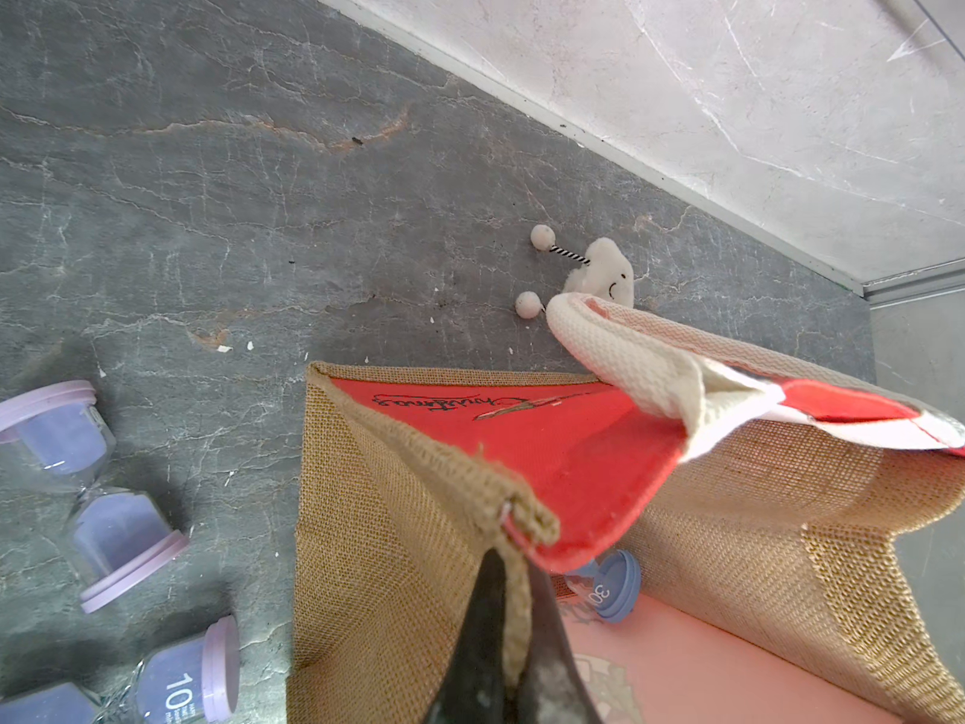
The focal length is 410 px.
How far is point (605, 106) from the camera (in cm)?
40.6
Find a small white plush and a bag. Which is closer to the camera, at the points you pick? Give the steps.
Small white plush: at (604, 277), depth: about 35.7 cm
Bag: at (757, 549), depth: about 19.2 cm
Comparison: 19.2 < 35.7
Closer: bag
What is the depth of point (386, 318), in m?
0.305
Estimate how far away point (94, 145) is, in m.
0.245
